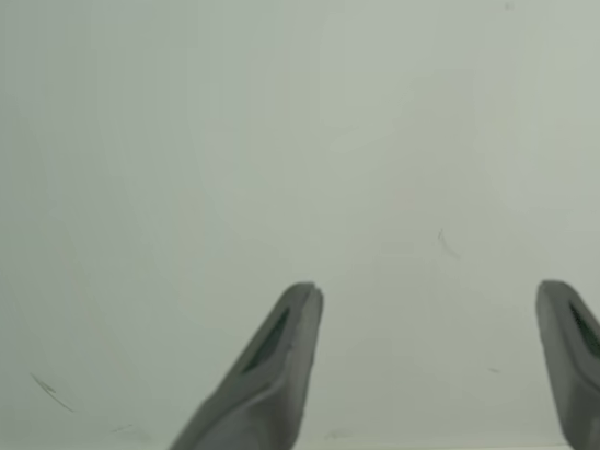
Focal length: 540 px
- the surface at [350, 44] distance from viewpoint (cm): 52
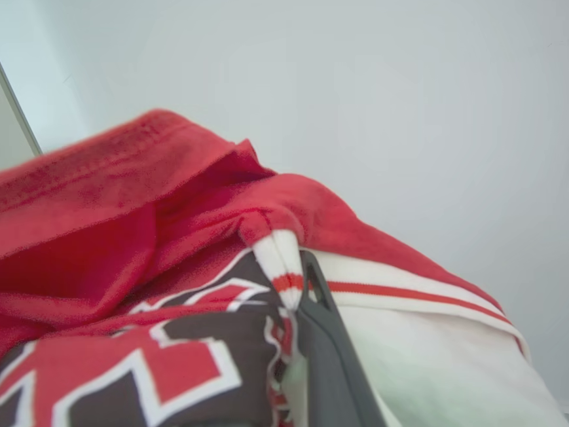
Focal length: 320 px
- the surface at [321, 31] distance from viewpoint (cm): 45
